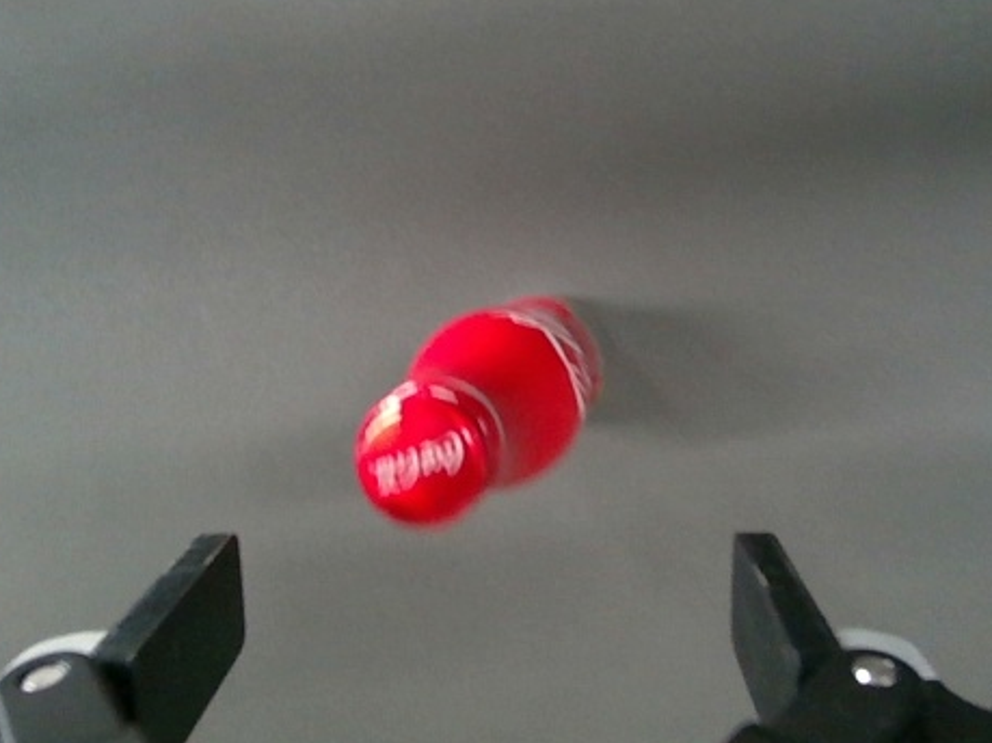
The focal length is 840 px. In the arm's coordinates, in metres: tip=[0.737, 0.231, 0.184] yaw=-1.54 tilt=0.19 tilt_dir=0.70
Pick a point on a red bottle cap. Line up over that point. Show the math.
Red bottle cap: pixel (426, 439)
Spot straight below the gripper: (514, 488)
Error right in the image ≈ -0.012 m
Error up in the image ≈ 0.018 m
Image right, in the arm's axes = (cos(yaw), sin(yaw)) = (cos(-1.54), sin(-1.54)) = (0.031, -1.000)
Image up, in the arm's axes = (-sin(yaw), cos(yaw)) = (1.000, 0.031)
Move = error right * image right + error up * image up = -0.012 * (0.031, -1.000) + 0.018 * (1.000, 0.031) = (0.018, 0.013) m
Goal = tip + move = (0.737, 0.231) + (0.018, 0.013) = (0.755, 0.244) m
Length of the move = sqrt(0.018^2 + 0.013^2) = 0.022 m
Lined up before moving (within 0.02 m)? 0.022 >= 0.02, so no
